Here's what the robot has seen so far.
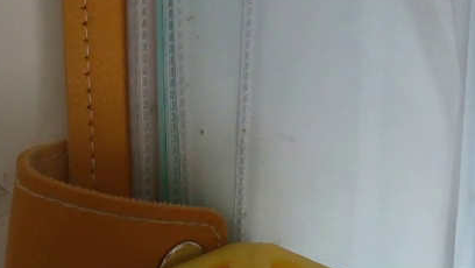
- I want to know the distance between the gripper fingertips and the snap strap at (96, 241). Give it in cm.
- 3.5 centimetres
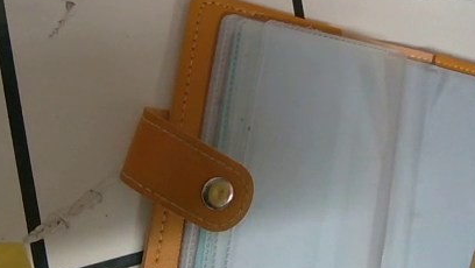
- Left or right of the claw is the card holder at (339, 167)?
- right
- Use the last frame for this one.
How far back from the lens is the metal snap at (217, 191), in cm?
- 13.4 centimetres
